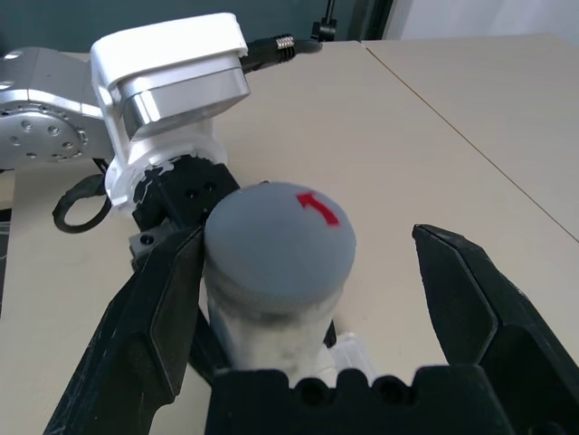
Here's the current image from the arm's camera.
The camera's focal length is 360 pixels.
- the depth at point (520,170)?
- Around 52.2 cm.
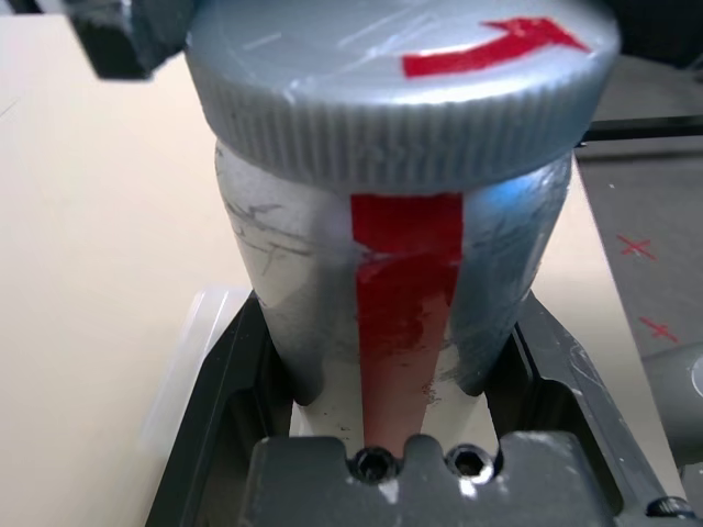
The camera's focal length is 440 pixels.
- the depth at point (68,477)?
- Around 22.7 cm.
